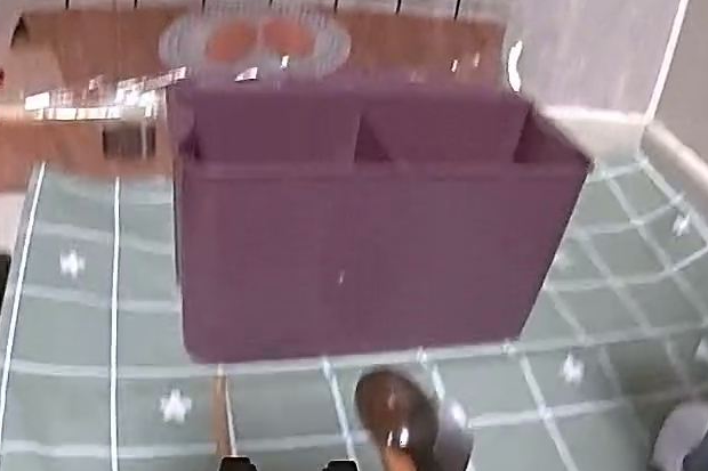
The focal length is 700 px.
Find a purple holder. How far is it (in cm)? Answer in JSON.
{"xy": [340, 217], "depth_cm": 28.3}
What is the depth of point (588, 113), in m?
0.483
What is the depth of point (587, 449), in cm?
30.4
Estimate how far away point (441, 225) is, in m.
0.296
